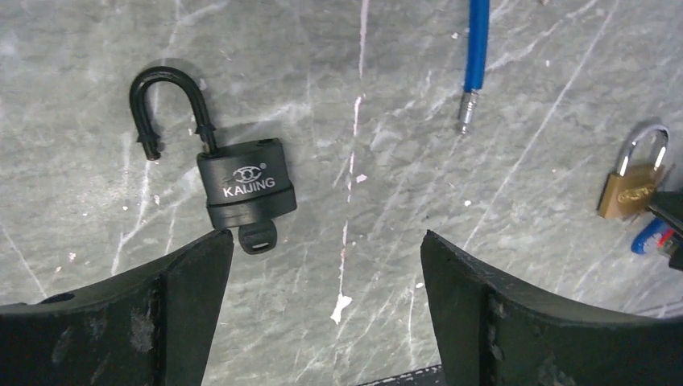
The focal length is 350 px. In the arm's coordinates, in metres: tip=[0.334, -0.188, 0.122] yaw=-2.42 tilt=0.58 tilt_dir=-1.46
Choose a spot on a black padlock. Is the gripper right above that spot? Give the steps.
Black padlock: pixel (242, 168)
Spot straight below the gripper: (284, 168)
Gap right in the picture ≈ -0.026 m
Gap up in the picture ≈ 0.004 m
Picture right, in the arm's axes = (cos(yaw), sin(yaw)) = (cos(-2.42), sin(-2.42)) = (-0.751, -0.661)
Picture up, in the arm's axes = (-sin(yaw), cos(yaw)) = (0.661, -0.751)
Move = gap right × picture right + gap up × picture up = -0.026 × (-0.751, -0.661) + 0.004 × (0.661, -0.751) = (0.022, 0.014) m
New position = tip + move = (0.334, -0.188) + (0.022, 0.014) = (0.356, -0.174) m
Distance to move = √(0.022² + 0.014²) = 0.026 m
Lined up (within 0.02 m)? 0.026 ≥ 0.02, so no
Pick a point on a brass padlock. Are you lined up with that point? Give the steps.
Brass padlock: pixel (631, 180)
Spot straight below the gripper: (284, 168)
Gap right in the picture ≈ 0.359 m
Gap up in the picture ≈ -0.055 m
Picture right, in the arm's axes = (cos(yaw), sin(yaw)) = (cos(-2.42), sin(-2.42)) = (-0.751, -0.661)
Picture up, in the arm's axes = (-sin(yaw), cos(yaw)) = (0.661, -0.751)
Move = gap right × picture right + gap up × picture up = 0.359 × (-0.751, -0.661) + (-0.055) × (0.661, -0.751) = (-0.306, -0.196) m
New position = tip + move = (0.334, -0.188) + (-0.306, -0.196) = (0.028, -0.384) m
Distance to move = √((-0.306)² + (-0.196)²) = 0.363 m
Lined up (within 0.02 m)? 0.363 ≥ 0.02, so no
